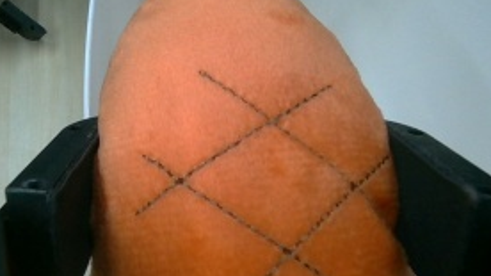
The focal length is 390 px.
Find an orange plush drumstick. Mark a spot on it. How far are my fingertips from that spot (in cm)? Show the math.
Where the fingertips would meet: at (230, 134), depth ≈ 11.2 cm
Orange plush drumstick: at (242, 193), depth ≈ 6.9 cm
Forward = object depth - fingertip depth = 6.9 - 11.2 = -4.3 cm
Right of the fingertips ≈ -0.1 cm
Down from the fingertips ≈ 0.8 cm
Distance = √(forward² + right² + down²) = √((-4.3)² + (-0.1)² + 0.8²) = 4.4 cm
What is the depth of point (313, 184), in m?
0.07
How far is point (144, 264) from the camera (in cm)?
6.8
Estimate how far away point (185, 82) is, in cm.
7.5
